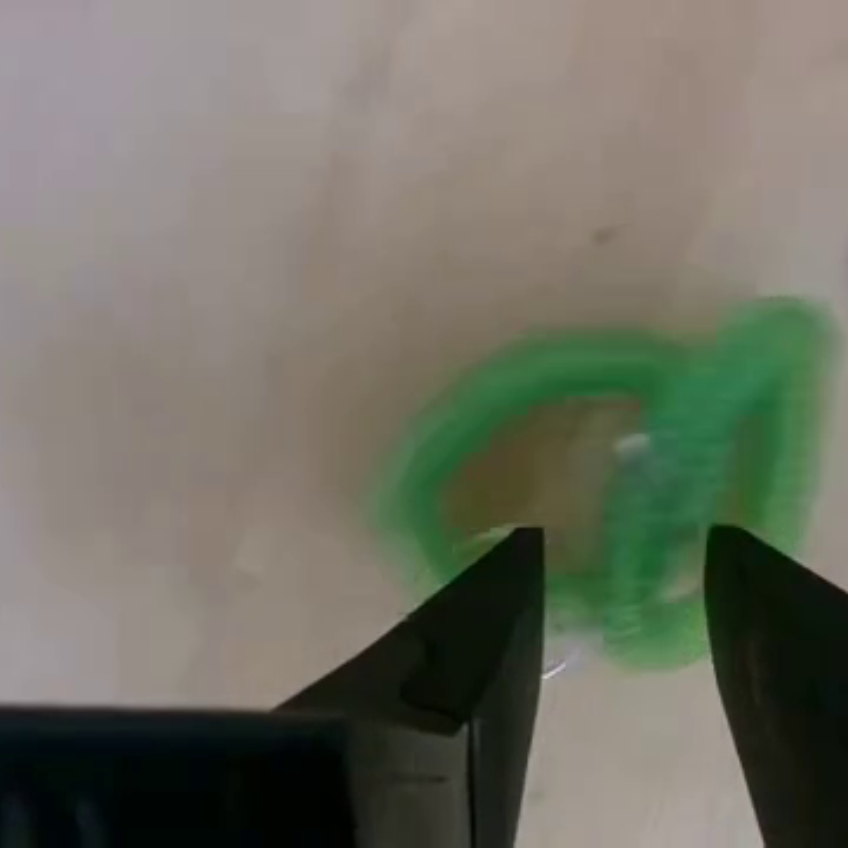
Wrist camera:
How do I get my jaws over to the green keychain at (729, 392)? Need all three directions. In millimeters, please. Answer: right by 18 mm, up by 23 mm, forward by 10 mm
